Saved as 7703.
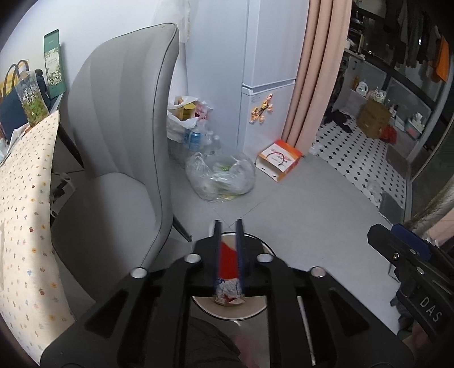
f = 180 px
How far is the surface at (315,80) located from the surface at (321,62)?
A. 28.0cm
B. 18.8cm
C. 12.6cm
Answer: C. 12.6cm
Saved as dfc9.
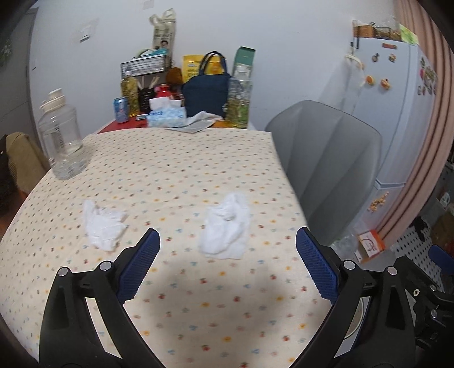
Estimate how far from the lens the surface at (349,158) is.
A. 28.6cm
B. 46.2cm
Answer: B. 46.2cm
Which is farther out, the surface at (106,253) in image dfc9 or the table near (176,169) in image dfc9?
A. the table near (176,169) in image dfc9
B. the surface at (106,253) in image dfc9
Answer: A. the table near (176,169) in image dfc9
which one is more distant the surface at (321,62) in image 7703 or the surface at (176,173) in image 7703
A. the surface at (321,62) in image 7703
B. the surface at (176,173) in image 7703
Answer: B. the surface at (176,173) in image 7703
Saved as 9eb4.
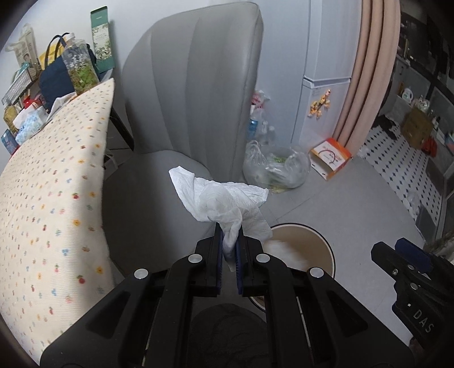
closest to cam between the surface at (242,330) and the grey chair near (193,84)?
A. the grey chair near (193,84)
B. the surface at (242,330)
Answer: B. the surface at (242,330)
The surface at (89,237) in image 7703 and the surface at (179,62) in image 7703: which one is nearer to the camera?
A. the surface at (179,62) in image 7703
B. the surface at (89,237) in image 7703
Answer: B. the surface at (89,237) in image 7703
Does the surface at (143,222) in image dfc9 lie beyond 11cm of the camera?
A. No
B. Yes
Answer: B. Yes
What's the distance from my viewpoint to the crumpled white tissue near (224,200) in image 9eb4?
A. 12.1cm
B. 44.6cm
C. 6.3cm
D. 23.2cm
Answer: A. 12.1cm
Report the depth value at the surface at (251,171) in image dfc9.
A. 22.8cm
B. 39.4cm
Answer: B. 39.4cm
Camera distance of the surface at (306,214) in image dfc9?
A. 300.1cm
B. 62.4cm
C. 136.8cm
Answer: B. 62.4cm
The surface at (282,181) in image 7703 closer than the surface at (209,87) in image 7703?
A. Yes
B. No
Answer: B. No
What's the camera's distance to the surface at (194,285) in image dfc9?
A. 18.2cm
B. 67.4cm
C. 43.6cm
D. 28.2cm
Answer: A. 18.2cm
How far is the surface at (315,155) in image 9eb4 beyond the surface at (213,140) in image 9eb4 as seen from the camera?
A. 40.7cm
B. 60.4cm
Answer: B. 60.4cm
